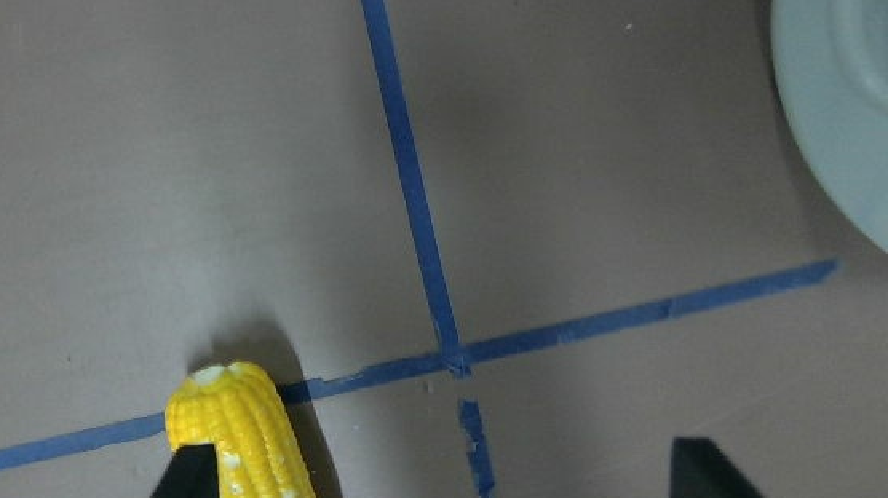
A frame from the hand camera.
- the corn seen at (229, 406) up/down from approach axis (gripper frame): 4.4 centimeters down
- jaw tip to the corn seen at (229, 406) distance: 16.0 centimeters
